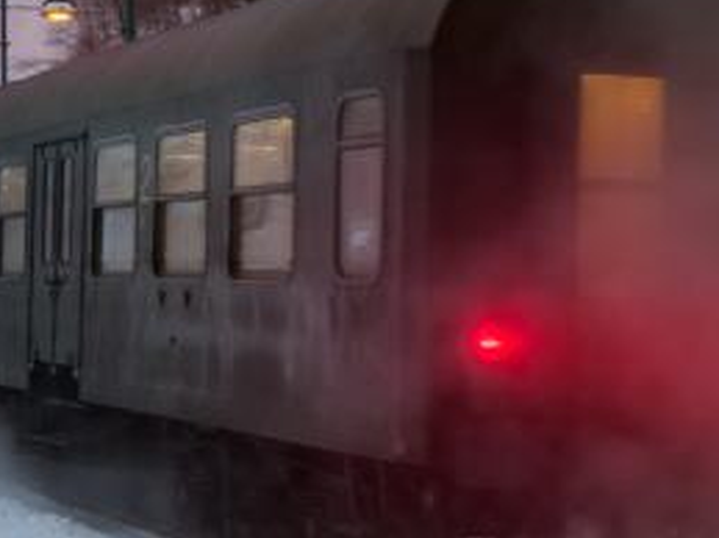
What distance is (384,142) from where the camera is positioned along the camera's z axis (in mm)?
8346

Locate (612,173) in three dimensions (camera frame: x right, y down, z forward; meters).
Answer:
(1.15, -0.44, 8.46)

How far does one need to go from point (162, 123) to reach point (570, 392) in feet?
12.4

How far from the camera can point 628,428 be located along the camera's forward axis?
8.40 m

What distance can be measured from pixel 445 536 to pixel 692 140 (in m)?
2.17

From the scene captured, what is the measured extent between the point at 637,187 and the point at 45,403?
6.72 meters

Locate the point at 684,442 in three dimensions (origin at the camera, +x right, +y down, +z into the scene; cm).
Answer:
(148, 79, 844)

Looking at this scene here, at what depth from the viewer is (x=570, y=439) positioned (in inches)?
326

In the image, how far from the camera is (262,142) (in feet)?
31.8

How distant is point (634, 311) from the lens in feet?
27.6

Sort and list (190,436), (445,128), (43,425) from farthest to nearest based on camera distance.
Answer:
(43,425) → (190,436) → (445,128)

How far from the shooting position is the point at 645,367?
27.7 ft

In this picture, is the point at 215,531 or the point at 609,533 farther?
the point at 215,531

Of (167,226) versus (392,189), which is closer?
(392,189)

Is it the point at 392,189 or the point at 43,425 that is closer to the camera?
the point at 392,189

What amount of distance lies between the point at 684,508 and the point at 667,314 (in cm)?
89

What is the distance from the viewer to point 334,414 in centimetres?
878

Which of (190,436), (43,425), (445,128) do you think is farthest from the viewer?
(43,425)

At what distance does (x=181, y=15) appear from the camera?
5411cm

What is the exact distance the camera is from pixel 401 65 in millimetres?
8238

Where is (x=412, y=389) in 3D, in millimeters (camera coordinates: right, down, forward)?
(232, 533, 8093)

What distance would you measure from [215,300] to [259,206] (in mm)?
741

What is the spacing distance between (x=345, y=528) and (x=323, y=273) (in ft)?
4.29
